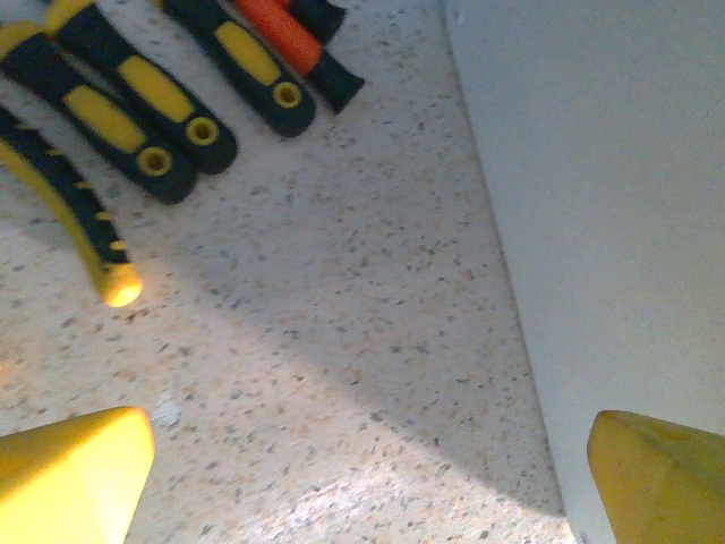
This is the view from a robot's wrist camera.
Which is closest to the camera between the surface at 483,45 and the surface at 150,398? -> surface at 150,398
Which is closest to the camera between the surface at 354,430 and the surface at 1,163? -> surface at 1,163
Which is closest to the camera between the surface at 39,371 and the surface at 504,260? -> surface at 39,371
At what distance from the camera does the surface at 67,226 appear? Measure in cm. -> 11.9
How far is the surface at 67,226 from the surface at 1,163? Measure in cm. -> 2.8
